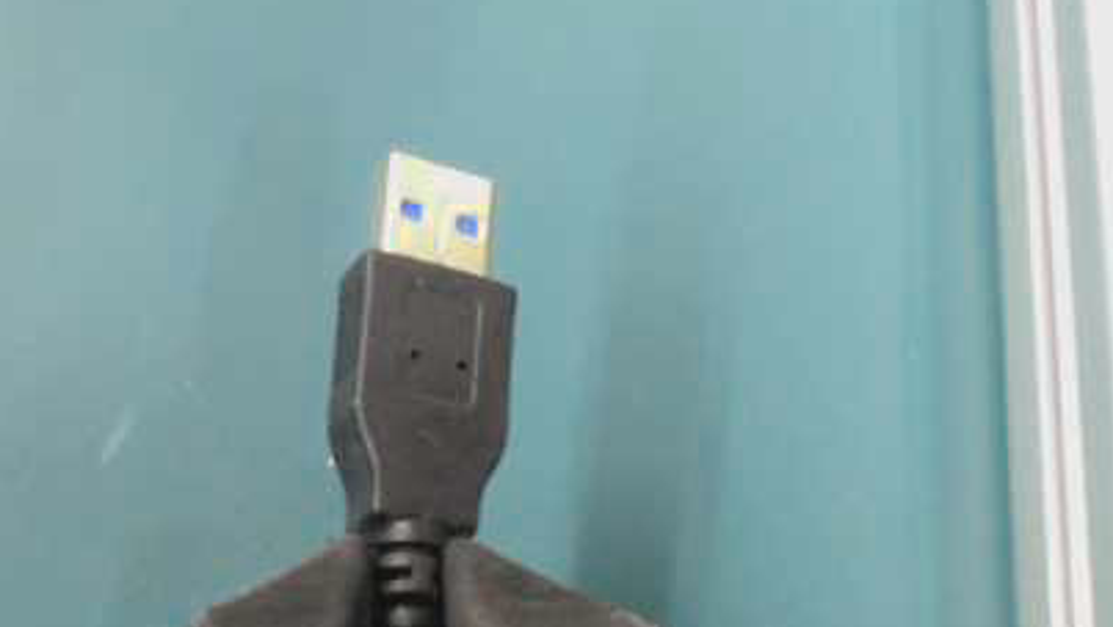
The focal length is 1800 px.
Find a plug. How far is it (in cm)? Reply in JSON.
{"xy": [423, 346], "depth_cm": 16.4}
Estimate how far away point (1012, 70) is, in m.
0.238
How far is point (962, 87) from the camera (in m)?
0.245
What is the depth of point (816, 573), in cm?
21.2
